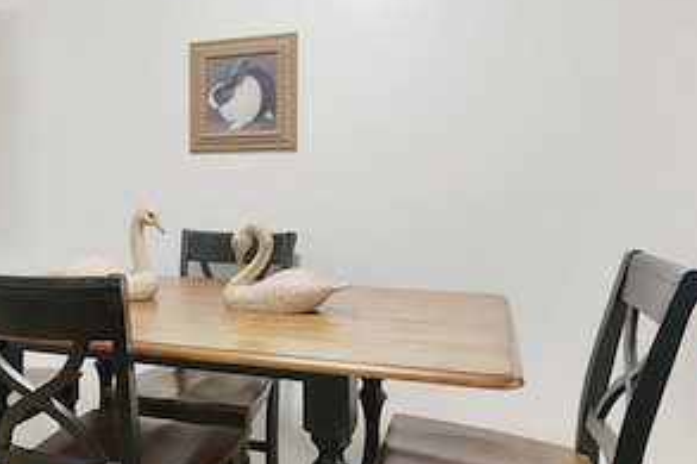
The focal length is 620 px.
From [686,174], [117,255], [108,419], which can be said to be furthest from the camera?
[117,255]

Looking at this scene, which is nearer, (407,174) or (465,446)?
(465,446)

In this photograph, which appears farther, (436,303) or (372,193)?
(372,193)

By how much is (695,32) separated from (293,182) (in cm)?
143

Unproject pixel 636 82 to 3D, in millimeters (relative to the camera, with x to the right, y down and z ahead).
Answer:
(921, -505, 2246)

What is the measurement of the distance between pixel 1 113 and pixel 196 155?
109cm

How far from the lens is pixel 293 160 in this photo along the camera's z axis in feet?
8.17

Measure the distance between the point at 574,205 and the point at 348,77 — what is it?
0.93 m

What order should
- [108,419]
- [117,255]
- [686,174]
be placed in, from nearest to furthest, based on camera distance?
[108,419] → [686,174] → [117,255]

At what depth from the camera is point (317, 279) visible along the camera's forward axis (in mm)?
1543

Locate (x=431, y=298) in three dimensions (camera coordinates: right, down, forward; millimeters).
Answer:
(216, 185, 1854)

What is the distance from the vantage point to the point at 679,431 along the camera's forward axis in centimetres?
228

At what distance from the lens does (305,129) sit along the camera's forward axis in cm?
247

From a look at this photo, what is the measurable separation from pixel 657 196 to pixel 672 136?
7.8 inches

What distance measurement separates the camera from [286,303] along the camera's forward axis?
151cm

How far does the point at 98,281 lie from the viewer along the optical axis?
40.7 inches

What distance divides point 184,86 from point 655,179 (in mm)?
1783

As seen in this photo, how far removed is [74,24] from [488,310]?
7.27 ft

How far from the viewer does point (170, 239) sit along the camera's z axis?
2621mm

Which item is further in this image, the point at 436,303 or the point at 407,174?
the point at 407,174

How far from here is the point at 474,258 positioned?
2.37 meters

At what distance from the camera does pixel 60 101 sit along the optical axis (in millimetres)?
2697

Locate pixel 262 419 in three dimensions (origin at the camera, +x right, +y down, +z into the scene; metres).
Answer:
(-0.38, 0.77, 2.58)
